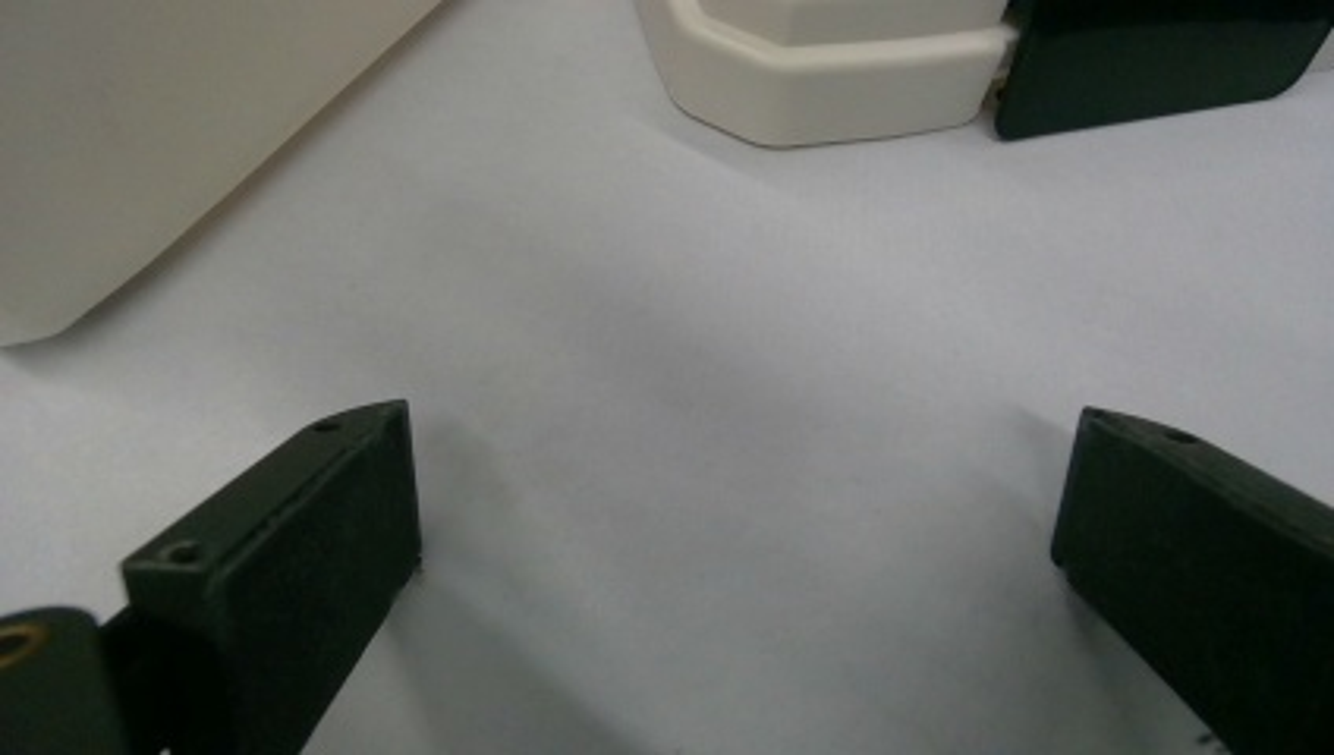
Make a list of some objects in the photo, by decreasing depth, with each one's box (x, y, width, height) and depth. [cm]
- white plastic object: [639, 0, 377, 148], 12.1 cm
- white plastic object: [0, 0, 440, 346], 10.1 cm

